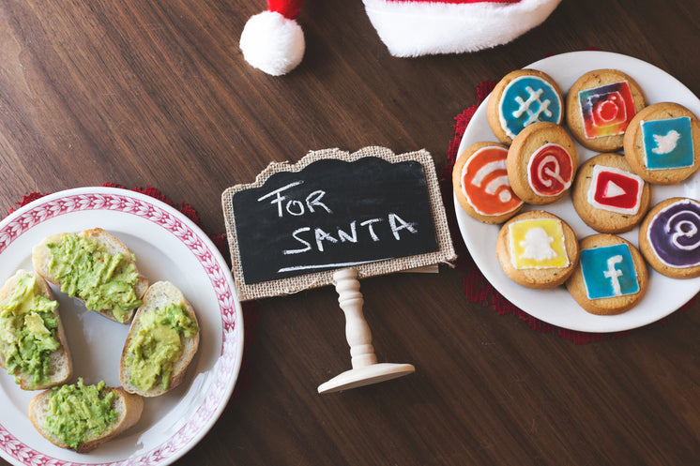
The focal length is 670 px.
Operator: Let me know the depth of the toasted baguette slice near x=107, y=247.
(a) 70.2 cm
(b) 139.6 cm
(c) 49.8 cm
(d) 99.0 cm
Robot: c
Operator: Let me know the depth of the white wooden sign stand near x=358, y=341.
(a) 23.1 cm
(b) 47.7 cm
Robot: b
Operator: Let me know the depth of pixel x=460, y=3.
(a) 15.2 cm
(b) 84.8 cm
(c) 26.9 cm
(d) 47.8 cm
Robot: d
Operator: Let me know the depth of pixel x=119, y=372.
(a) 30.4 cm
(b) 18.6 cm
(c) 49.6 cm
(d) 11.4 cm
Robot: c
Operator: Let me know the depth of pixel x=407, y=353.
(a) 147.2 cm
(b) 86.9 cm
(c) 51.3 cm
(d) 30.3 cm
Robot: c
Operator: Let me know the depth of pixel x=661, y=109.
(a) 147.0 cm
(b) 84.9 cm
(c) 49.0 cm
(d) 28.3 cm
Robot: c
